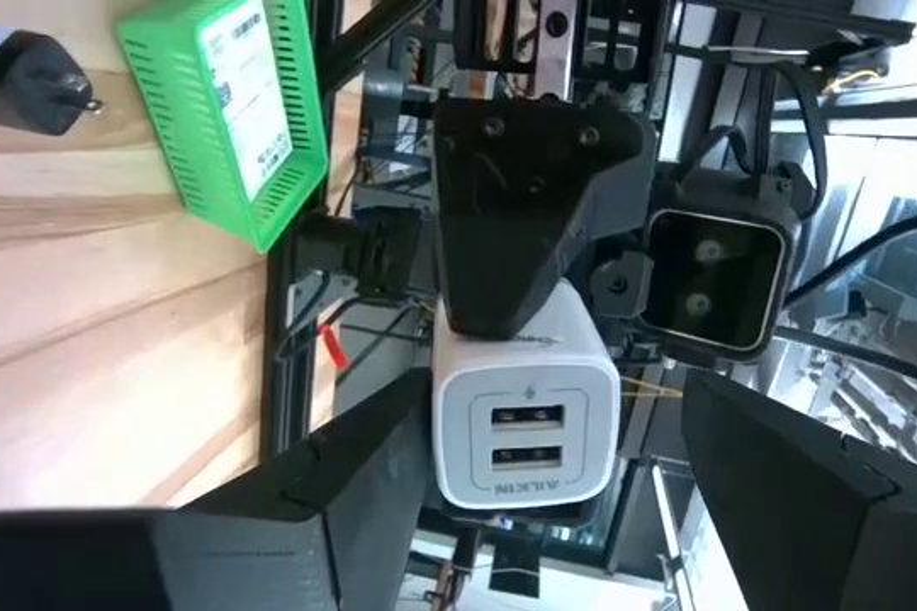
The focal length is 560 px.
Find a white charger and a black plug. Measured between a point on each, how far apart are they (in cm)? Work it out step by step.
White charger: at (525, 389), depth ≈ 9.0 cm
Black plug: at (34, 87), depth ≈ 21.3 cm
Gap across the image ≈ 21.2 cm
Depth gap = 21.3 - 9.0 = 12.3 cm
Distance = √(gap across the image² + depth gap²) = √(21.2² + 12.3²) = 24.5 cm
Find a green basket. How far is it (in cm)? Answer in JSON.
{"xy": [163, 31], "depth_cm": 28.0}
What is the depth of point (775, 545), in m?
0.074
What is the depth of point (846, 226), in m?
3.150
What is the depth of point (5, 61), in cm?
20.7
